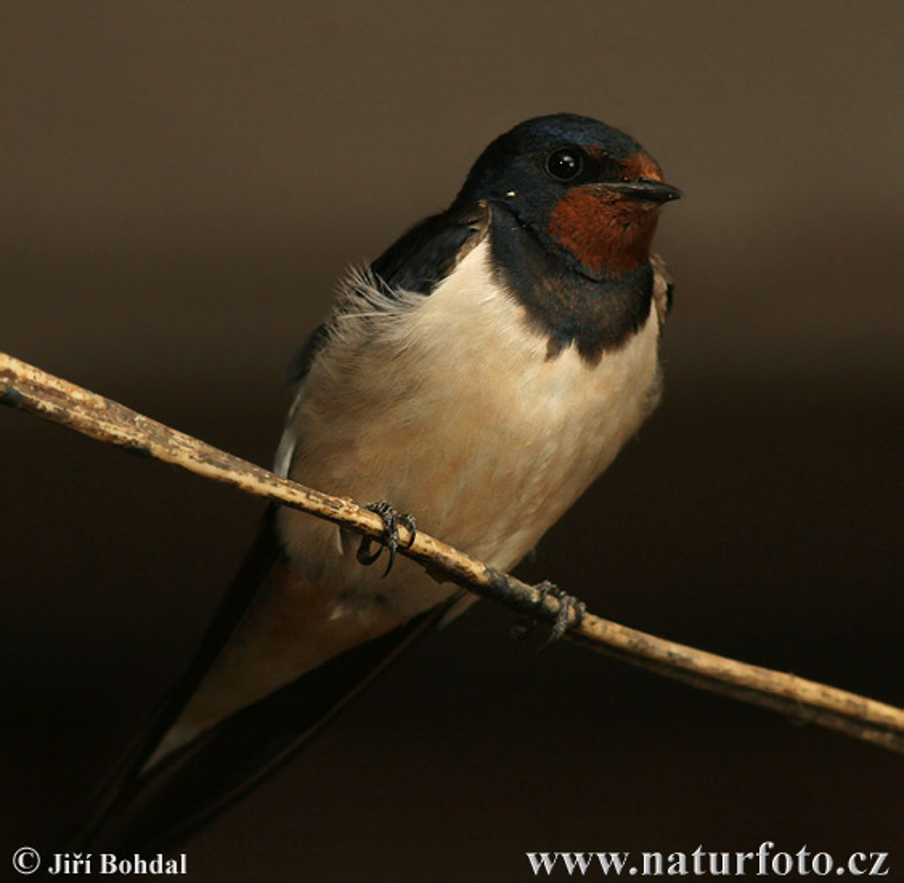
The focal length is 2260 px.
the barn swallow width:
47 mm
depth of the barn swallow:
346 mm
